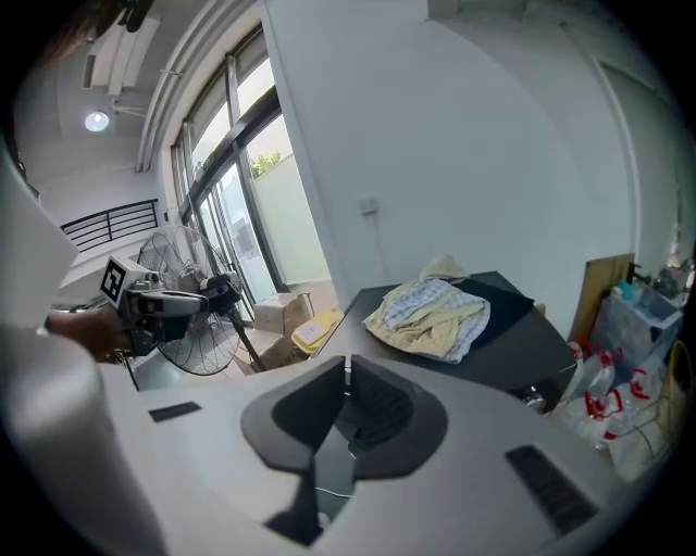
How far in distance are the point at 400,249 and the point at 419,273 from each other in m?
0.172

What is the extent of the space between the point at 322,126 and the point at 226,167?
5.870 feet

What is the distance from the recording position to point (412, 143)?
2.158 feet

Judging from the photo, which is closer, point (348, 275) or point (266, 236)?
point (348, 275)

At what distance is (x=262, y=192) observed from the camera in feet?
5.174

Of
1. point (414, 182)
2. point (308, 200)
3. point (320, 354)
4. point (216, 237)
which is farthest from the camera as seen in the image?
point (216, 237)

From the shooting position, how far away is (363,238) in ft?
3.128

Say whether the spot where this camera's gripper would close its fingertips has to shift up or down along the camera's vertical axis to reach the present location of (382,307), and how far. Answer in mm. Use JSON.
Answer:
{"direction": "down", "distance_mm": 47}

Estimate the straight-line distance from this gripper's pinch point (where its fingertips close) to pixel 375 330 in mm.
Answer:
334

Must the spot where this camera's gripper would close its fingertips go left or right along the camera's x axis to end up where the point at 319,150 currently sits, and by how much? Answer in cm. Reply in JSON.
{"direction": "left", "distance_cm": 16.0}

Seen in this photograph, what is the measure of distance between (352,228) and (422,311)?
70.4 centimetres

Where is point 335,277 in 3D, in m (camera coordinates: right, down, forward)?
(-0.075, 0.009, 1.126)

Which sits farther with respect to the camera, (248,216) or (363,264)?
(248,216)

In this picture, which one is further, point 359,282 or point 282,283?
point 282,283

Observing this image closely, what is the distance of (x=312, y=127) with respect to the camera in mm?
808

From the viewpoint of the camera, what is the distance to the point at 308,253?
1.578m

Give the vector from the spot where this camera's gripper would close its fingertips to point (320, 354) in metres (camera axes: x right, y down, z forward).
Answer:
(-0.063, 0.159, 0.308)

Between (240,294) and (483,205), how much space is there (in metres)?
1.279

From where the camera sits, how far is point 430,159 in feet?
2.149

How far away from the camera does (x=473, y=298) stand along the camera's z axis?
14.33 inches

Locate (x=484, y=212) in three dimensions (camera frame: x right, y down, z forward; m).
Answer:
(0.678, -0.314, 0.635)

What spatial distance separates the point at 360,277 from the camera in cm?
105.3

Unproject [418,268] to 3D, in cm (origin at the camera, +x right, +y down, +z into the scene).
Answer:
(40.2, -4.1, 87.7)

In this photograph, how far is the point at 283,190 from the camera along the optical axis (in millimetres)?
1451

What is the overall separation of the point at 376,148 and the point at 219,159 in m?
2.200

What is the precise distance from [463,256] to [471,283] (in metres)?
0.337

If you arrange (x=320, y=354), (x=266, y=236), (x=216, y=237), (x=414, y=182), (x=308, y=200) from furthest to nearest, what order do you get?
1. (x=216, y=237)
2. (x=266, y=236)
3. (x=308, y=200)
4. (x=414, y=182)
5. (x=320, y=354)
